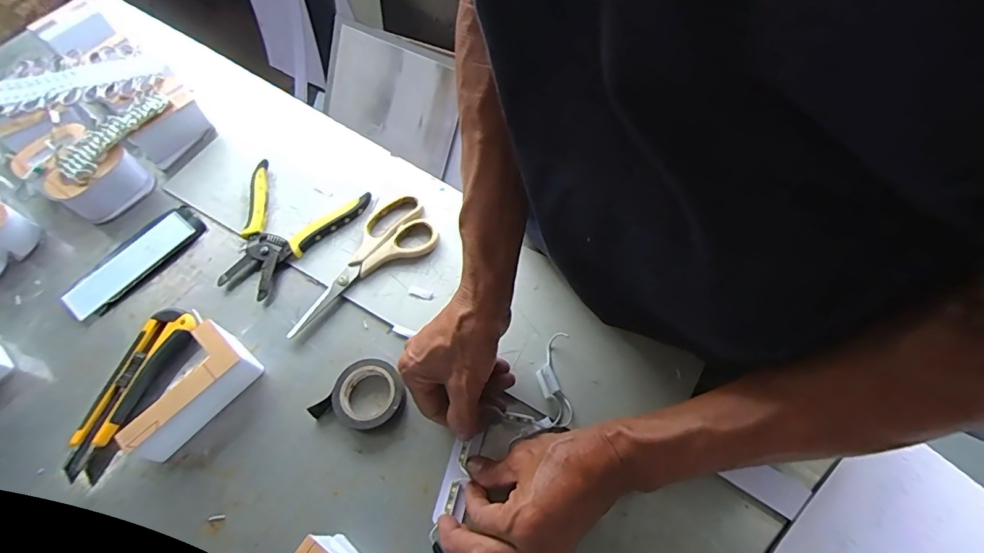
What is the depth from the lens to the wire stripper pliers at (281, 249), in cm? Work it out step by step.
Opposite edges: (267, 162), (227, 289)
Real size across the view ~ 14.3 cm
Size in pixels = sqrt((267 - 227)**2 + (289 - 162)**2) = 133 px
Focal length ~ 490 px
Distance = focal length * real size / size in pixels = 490 * 14.3 / 133 = 52.7 cm
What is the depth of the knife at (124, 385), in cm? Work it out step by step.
Opposite edges: (184, 309), (69, 481)
Real size across the view ~ 19.1 cm
Size in pixels = sqrt((184 - 69)**2 + (481 - 309)**2) = 207 px
Distance = focal length * real size / size in pixels = 490 * 19.1 / 207 = 45.2 cm
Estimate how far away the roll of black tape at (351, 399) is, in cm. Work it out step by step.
Opposite edges: (375, 357), (317, 419)
Real size across the view ~ 7.6 cm
Size in pixels = sqrt((375 - 317)**2 + (419 - 357)**2) = 85 px
Distance = focal length * real size / size in pixels = 490 * 7.6 / 85 = 43.8 cm
